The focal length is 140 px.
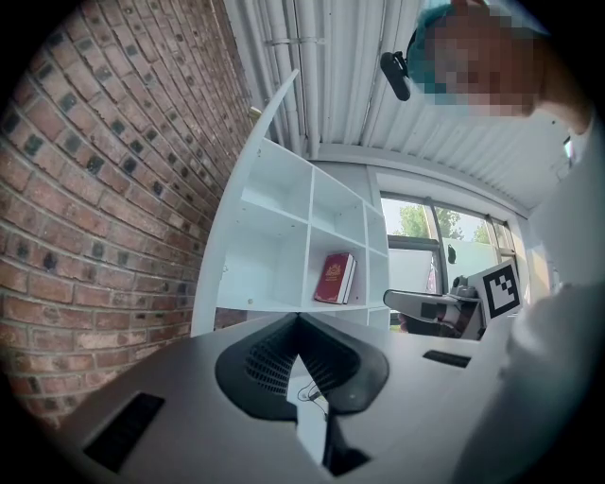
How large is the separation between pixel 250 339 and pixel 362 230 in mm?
840

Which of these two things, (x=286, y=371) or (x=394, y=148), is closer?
(x=286, y=371)

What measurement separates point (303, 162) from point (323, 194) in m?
0.279

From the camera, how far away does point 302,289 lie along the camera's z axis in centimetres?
44.8

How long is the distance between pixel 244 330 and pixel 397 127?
6.485 ft

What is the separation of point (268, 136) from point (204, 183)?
994 mm

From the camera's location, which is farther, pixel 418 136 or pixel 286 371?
pixel 418 136

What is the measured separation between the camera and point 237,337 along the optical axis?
0.066 meters

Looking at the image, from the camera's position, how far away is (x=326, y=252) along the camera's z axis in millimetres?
878

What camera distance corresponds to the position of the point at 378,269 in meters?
0.896

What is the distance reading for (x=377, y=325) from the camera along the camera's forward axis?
0.790 metres

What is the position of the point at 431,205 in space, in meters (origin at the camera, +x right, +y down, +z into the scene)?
(1.815, -0.482, 1.545)

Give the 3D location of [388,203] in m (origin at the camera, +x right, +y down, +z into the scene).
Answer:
(1.171, -0.492, 1.715)

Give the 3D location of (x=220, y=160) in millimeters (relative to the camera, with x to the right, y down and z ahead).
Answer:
(-415, -415, 627)

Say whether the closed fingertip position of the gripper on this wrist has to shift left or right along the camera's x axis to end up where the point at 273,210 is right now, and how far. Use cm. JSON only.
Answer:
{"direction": "left", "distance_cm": 9.7}

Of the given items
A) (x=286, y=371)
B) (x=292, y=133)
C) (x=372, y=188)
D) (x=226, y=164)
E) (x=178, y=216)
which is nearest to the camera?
(x=286, y=371)

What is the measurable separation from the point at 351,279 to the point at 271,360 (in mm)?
715

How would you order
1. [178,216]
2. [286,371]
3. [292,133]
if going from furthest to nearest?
1. [292,133]
2. [178,216]
3. [286,371]

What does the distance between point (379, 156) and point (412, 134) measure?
475 millimetres

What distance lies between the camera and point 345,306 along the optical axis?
1.912 ft

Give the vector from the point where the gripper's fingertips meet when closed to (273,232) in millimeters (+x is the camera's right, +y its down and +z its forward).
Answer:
(-127, -89, 507)

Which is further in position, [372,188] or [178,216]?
[372,188]

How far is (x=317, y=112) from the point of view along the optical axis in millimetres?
864

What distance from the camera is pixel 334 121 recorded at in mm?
1246

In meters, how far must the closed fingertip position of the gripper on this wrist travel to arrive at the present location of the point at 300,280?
0.371

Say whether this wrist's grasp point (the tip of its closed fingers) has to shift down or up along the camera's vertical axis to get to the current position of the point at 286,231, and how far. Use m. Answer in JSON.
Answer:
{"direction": "up", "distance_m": 0.092}

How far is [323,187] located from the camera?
2.588 ft
